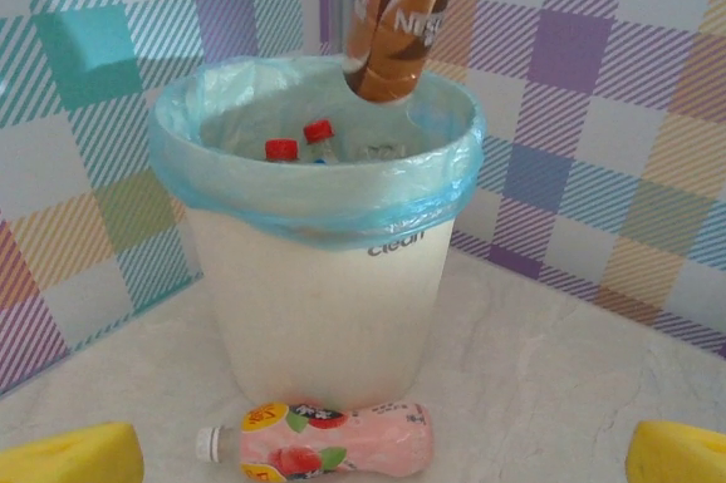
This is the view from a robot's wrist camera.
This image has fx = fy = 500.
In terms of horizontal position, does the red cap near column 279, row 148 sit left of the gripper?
Yes
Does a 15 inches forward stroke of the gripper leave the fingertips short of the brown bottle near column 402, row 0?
No
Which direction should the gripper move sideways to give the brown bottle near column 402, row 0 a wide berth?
Left
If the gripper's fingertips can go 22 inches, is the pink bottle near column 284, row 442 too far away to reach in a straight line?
No
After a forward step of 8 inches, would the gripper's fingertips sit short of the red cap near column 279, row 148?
Yes
